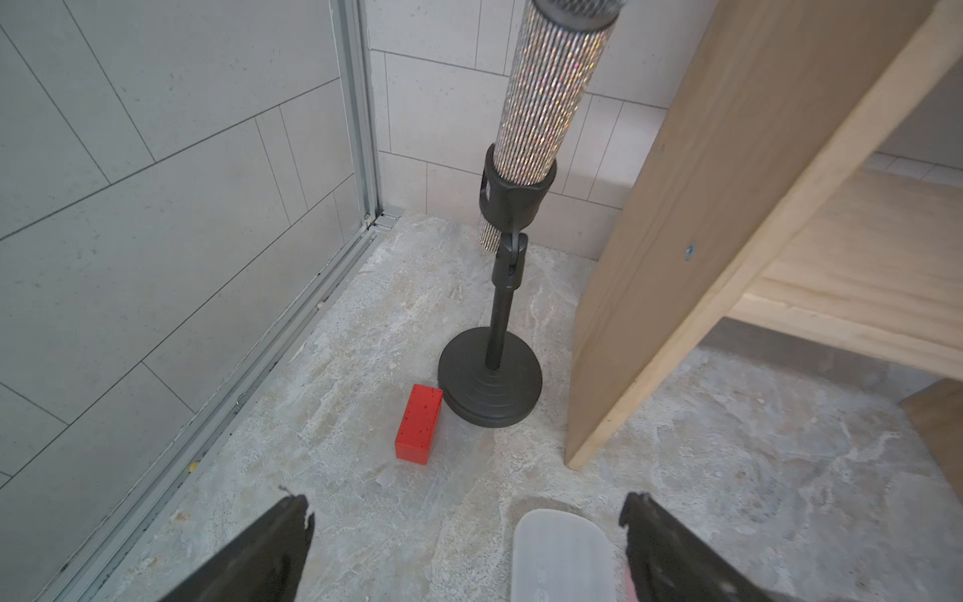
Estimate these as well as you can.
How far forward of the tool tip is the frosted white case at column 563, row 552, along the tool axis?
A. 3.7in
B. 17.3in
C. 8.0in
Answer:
A. 3.7in
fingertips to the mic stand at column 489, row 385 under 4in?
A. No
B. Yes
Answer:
A. No
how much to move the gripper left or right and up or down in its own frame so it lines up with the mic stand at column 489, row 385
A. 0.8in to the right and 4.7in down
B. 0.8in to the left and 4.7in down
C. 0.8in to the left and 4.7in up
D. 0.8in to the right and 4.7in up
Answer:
A. 0.8in to the right and 4.7in down
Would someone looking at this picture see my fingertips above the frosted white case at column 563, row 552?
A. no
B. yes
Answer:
B. yes
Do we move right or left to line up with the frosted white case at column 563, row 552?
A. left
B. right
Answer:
B. right
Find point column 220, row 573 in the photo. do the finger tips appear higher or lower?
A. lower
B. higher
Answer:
B. higher
